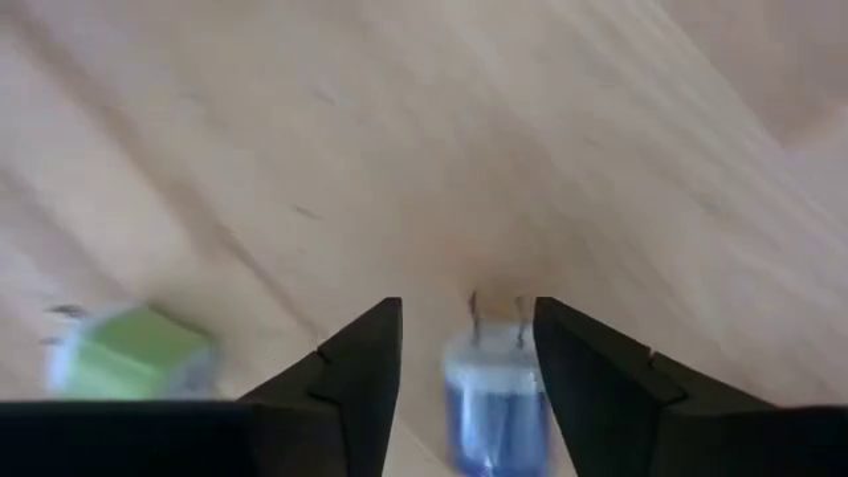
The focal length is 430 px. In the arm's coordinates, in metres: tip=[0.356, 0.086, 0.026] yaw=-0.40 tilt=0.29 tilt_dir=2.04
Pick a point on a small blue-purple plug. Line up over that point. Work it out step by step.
Small blue-purple plug: pixel (493, 396)
Where the gripper would land: (478, 288)
Error right in the image ≈ 0.007 m
Error up in the image ≈ -0.024 m
Image right, in the arm's axes = (cos(yaw), sin(yaw)) = (cos(-0.40), sin(-0.40)) = (0.921, -0.389)
Image up, in the arm's axes = (-sin(yaw), cos(yaw)) = (0.389, 0.921)
Move = error right × image right + error up × image up = 0.007 × (0.921, -0.389) + (-0.024) × (0.389, 0.921) = (-0.003, -0.025) m
Goal = tip + move = (0.356, 0.086) + (-0.003, -0.025) = (0.353, 0.061) m
Length of the move = √((-0.003)² + (-0.025)²) = 0.025 m
Already lined up (within 0.02 m)? 0.025 ≥ 0.02, so no
